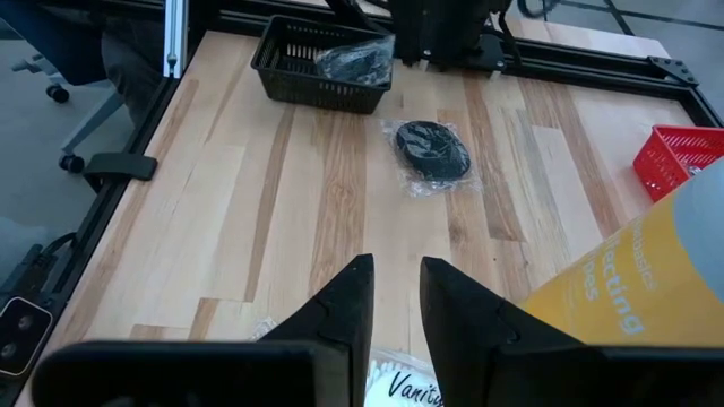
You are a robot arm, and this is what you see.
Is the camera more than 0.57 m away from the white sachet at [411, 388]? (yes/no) No
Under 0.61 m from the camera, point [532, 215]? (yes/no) Yes
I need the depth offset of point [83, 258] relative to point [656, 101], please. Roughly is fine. -0.26 m
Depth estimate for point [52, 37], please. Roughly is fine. 0.82 m
